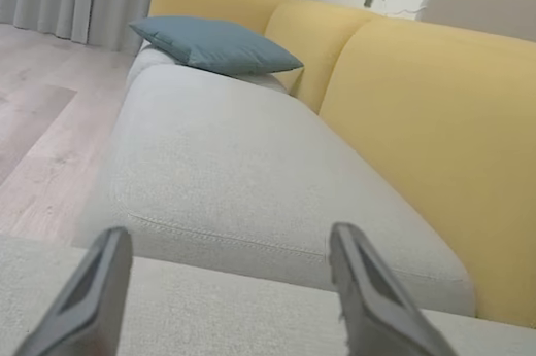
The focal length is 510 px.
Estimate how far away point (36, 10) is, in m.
3.463
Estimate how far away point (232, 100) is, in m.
1.245
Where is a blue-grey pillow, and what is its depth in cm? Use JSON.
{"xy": [214, 45], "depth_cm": 168.2}
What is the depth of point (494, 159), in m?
0.808
